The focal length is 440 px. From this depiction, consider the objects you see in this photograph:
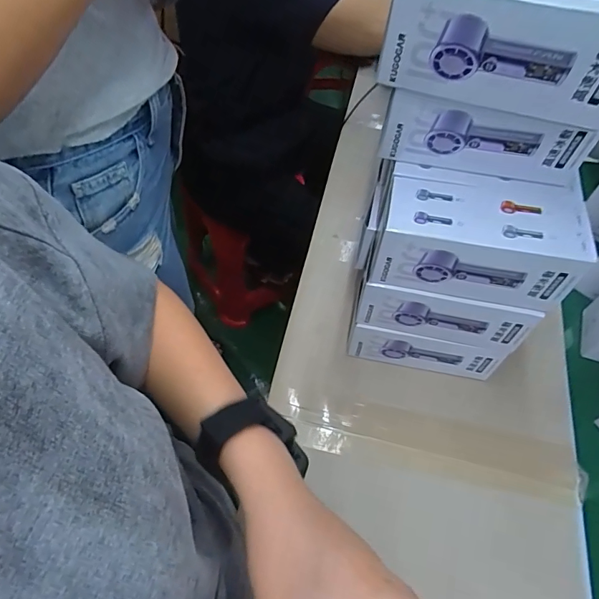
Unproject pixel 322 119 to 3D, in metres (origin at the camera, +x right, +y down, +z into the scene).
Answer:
(0.047, -0.394, 0.995)

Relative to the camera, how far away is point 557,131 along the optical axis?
365mm

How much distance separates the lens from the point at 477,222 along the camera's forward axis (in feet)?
1.244

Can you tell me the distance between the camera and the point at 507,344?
0.463 metres

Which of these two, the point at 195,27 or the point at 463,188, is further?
the point at 195,27

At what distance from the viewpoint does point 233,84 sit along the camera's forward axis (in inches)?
40.35

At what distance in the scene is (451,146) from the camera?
0.398 meters

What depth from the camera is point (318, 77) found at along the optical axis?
91.0 cm

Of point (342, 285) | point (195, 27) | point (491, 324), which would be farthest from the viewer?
point (195, 27)

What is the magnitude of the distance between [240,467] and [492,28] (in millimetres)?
325

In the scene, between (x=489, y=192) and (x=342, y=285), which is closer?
(x=489, y=192)

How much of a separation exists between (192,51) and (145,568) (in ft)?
3.545

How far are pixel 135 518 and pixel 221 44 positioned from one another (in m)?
1.018

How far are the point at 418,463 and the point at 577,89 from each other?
36.8cm

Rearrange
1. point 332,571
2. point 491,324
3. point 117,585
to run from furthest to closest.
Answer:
point 491,324, point 332,571, point 117,585

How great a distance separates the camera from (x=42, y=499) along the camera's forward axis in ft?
0.470

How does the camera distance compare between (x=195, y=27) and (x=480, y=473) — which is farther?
(x=195, y=27)

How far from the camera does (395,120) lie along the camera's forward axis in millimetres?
389

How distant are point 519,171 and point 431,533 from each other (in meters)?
0.391

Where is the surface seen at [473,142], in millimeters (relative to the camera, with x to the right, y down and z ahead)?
(146, -131, 391)

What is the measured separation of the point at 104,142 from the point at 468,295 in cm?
35.7

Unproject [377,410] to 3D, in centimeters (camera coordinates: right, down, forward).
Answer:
(8.9, 13.0, 50.8)

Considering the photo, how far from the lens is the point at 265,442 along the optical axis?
270mm
